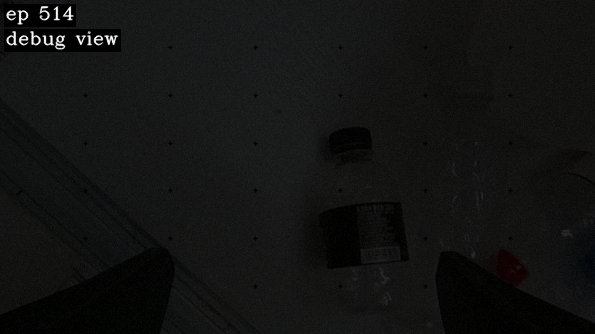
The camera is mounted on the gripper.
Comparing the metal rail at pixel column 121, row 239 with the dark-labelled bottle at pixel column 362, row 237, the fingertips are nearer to the dark-labelled bottle.
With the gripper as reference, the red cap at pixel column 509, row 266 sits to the right.
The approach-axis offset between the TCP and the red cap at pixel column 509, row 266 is 4.8 inches.
